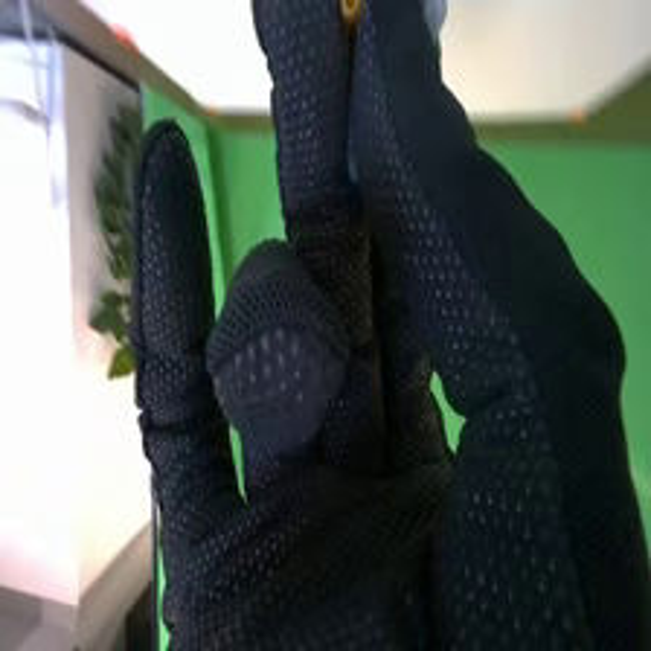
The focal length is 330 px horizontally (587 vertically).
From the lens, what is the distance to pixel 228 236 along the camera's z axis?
0.633m

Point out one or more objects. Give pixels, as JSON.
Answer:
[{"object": "leafy plant", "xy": [114, 239]}]
